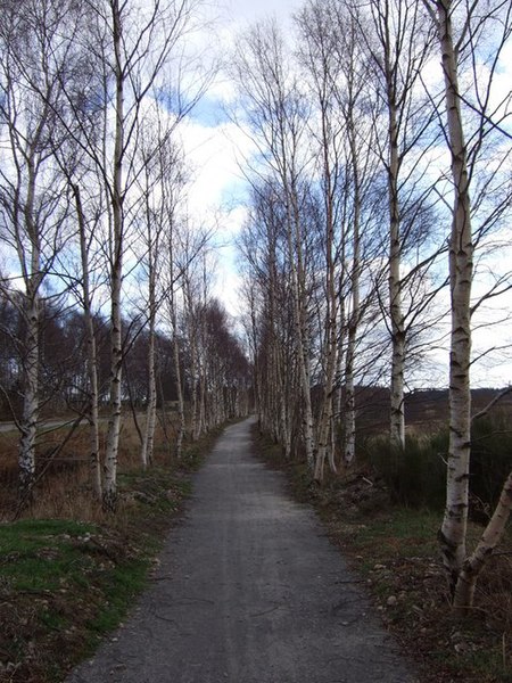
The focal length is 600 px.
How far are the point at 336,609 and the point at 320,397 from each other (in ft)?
50.0

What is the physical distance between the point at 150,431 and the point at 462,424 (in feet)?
45.1

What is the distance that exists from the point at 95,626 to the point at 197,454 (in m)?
18.6

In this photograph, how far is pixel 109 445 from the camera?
8.82 meters

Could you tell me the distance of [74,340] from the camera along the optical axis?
55.4 feet

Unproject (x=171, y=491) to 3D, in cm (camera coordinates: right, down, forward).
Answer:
(-177, 312, 1244)

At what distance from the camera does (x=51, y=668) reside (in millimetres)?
3887

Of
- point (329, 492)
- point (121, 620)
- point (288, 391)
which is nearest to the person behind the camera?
point (121, 620)

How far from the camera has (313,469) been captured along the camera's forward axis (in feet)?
47.4

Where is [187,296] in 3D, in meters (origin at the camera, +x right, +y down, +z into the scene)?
(-2.93, -1.91, 25.36)

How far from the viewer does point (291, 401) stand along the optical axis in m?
23.2

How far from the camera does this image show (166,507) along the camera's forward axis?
35.2ft

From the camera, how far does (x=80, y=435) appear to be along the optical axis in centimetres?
2091

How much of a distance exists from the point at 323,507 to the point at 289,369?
11.6 metres

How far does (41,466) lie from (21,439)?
475cm

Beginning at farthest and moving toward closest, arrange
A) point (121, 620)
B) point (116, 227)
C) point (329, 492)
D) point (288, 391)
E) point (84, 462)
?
point (288, 391), point (84, 462), point (329, 492), point (116, 227), point (121, 620)

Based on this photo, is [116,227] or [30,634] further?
[116,227]

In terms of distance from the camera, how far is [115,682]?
384 cm

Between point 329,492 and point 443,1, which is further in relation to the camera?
point 329,492

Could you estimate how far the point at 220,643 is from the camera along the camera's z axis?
448 cm

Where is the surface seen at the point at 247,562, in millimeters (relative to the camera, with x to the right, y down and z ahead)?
(-100, 2585, 6965)

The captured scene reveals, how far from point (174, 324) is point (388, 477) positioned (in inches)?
487

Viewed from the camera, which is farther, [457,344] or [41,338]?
[41,338]
